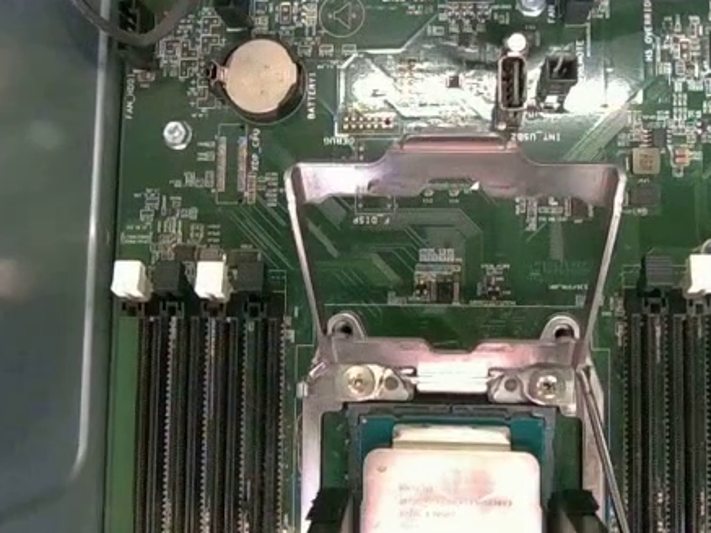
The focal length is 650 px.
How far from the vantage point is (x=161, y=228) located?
0.581 feet

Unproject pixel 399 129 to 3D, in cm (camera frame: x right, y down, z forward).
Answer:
(1.2, -3.6, 16.9)

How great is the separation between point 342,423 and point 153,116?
0.317 ft

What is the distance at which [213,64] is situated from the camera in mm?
170

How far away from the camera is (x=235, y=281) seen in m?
0.161

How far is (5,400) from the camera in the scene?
142 mm

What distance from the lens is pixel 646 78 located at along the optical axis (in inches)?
6.33

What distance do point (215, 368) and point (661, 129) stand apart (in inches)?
5.10

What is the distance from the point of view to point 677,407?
15.1 cm

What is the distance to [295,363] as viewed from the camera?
0.168 meters

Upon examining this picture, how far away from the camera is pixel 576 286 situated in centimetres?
15.9

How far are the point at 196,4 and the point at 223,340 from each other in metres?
0.084

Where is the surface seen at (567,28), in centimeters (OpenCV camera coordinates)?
(5.6, -6.3, 16.5)

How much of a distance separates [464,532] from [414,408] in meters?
0.031

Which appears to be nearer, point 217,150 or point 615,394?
point 615,394

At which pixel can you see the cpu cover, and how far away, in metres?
(459, 177), 0.166 metres
